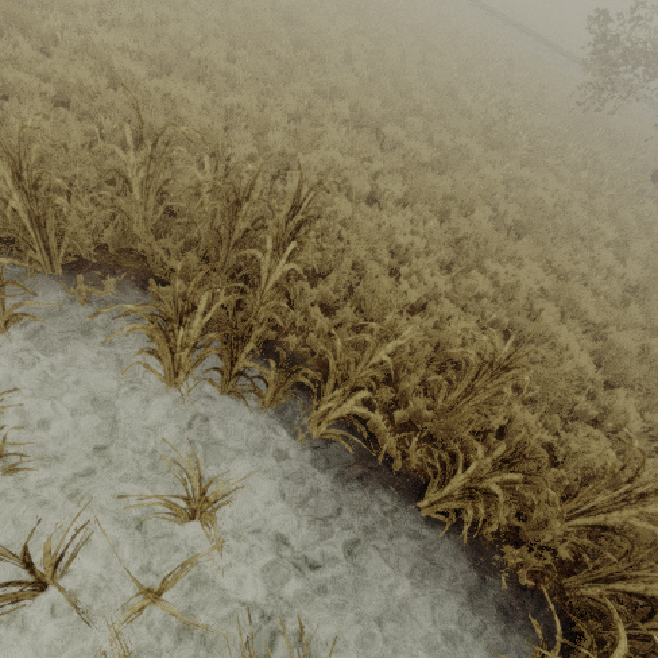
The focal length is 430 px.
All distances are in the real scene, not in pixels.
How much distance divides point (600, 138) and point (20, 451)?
18.4m

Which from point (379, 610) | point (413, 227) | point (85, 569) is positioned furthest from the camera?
point (413, 227)

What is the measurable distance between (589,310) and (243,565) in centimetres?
680

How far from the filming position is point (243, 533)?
13.2ft

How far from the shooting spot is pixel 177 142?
22.1ft

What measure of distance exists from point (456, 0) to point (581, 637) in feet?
98.1

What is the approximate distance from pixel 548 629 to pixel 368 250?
497 cm

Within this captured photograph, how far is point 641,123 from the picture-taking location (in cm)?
2041

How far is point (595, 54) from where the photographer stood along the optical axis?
14629 mm

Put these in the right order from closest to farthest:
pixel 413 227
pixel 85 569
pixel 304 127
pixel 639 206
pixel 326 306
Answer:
pixel 85 569 < pixel 326 306 < pixel 413 227 < pixel 304 127 < pixel 639 206

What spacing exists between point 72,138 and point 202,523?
14.9 ft

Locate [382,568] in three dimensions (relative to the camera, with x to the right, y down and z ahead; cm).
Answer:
(51, 226, 418)

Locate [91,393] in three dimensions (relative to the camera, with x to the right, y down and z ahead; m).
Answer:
(-2.33, 0.62, 4.27)

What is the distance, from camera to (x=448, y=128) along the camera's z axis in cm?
1103

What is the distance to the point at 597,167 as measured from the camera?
12869 mm

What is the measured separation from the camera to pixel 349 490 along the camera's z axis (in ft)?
14.7

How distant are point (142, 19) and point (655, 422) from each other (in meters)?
11.5

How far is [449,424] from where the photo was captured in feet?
16.0

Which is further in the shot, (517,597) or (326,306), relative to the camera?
(326,306)

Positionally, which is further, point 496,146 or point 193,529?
point 496,146

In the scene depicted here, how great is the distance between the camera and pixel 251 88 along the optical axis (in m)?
8.35

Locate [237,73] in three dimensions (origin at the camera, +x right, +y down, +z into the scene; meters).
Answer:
(-1.86, -5.25, 8.65)
